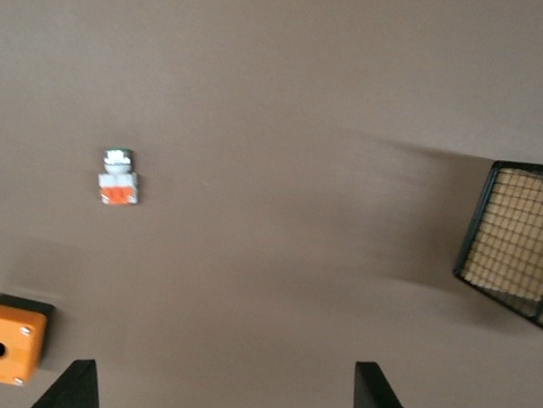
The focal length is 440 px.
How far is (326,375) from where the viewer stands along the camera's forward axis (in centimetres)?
59.0

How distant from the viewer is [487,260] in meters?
0.541

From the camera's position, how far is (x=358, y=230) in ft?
1.845

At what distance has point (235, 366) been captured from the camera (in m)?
0.575

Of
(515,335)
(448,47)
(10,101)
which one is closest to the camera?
(10,101)

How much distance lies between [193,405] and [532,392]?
18.86 inches

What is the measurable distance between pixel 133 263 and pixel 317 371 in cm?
28.3

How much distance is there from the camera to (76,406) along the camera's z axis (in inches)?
5.09

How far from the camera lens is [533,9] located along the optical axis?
1.777ft

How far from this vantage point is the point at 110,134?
51.1cm

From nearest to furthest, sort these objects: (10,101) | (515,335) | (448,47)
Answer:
(10,101) < (448,47) < (515,335)

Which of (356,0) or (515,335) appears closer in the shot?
(356,0)

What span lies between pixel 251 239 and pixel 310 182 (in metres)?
0.101

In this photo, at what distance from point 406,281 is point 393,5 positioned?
0.339 m

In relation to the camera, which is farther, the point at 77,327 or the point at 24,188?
the point at 77,327

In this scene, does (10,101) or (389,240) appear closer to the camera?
(10,101)

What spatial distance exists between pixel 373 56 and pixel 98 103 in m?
0.326

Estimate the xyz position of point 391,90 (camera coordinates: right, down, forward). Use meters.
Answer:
(0.143, -0.136, 0.539)

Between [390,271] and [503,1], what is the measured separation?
0.349 metres

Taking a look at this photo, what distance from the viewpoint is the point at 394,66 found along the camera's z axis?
53.5cm

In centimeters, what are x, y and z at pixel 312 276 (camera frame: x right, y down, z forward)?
(5.3, 9.4, 56.6)

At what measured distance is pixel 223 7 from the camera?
50.3cm

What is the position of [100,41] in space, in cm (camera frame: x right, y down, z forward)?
(-19.3, -18.3, 49.4)
